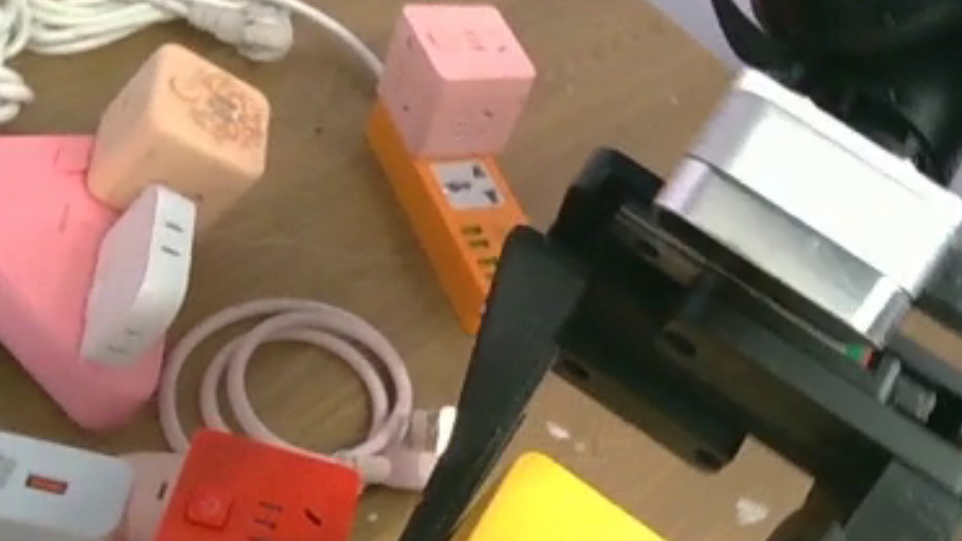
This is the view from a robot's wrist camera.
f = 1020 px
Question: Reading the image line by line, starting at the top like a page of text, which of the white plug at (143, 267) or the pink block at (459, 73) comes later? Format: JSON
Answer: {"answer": "the white plug"}

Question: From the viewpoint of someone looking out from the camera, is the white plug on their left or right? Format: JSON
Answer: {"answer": "left"}

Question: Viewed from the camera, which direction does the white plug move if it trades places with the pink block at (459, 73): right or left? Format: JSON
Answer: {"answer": "right"}

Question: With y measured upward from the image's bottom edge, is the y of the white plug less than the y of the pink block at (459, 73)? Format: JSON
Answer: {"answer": "yes"}

